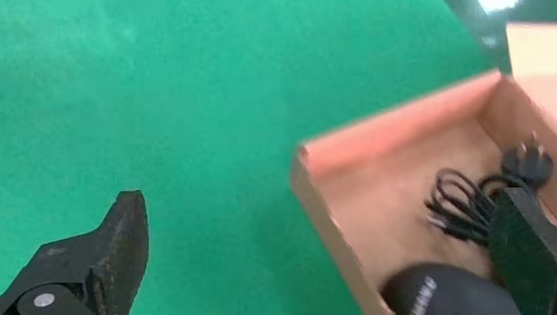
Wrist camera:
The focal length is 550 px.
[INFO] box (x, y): (379, 130)
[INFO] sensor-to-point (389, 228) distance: 0.361m
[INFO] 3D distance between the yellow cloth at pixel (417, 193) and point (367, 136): yellow cloth not found
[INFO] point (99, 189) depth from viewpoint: 0.361m
